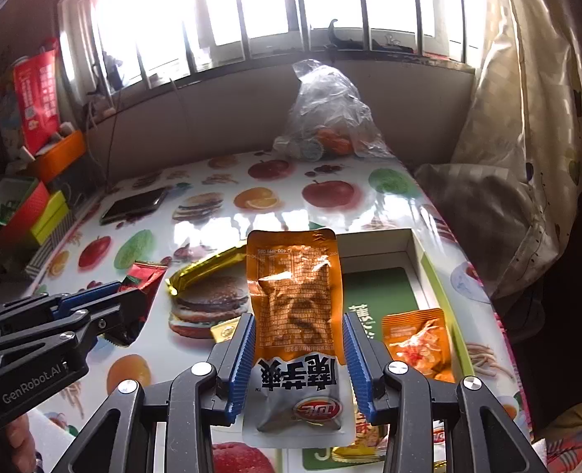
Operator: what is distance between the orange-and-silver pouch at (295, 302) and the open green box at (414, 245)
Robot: 18.4 cm
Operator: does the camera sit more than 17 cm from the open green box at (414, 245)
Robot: yes
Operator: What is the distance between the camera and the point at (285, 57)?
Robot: 48.9 cm
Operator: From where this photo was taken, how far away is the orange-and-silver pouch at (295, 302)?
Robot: 12.5 cm
